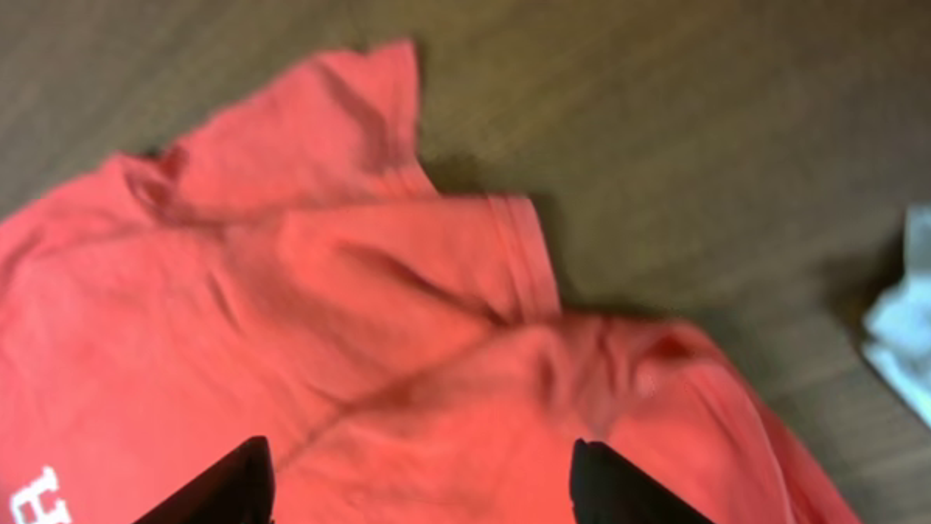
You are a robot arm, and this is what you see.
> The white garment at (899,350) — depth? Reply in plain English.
The distance between the lens and the white garment at (899,350) is 5.9 in.
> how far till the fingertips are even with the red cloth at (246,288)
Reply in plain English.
In the pointing direction, the distance still to close between the jaws and the red cloth at (246,288) is 6.0 in.
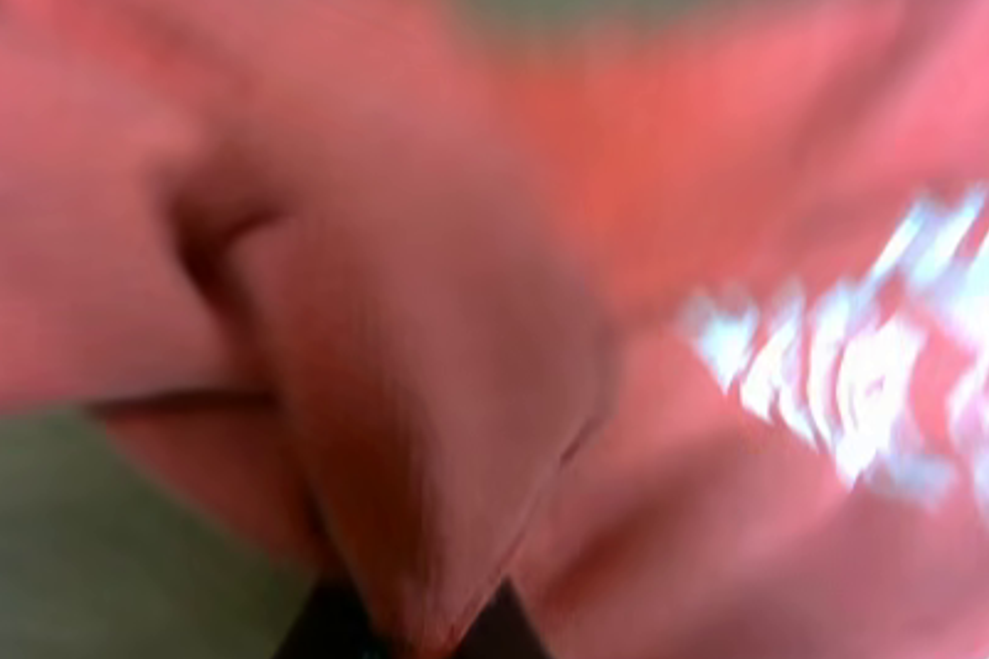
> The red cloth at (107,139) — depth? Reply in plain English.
The distance between the lens and the red cloth at (107,139) is 5.0 in.
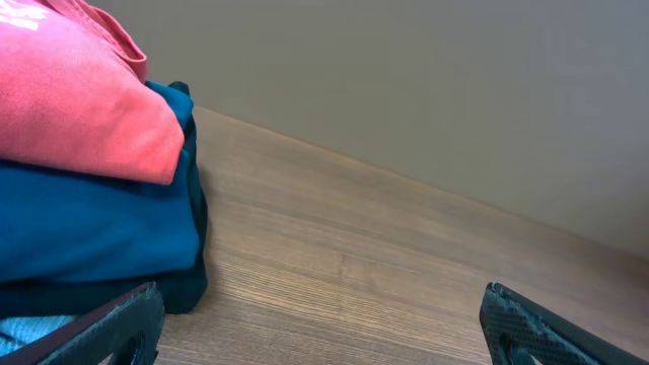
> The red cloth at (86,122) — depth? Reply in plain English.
The distance between the lens and the red cloth at (86,122) is 6.9 in.
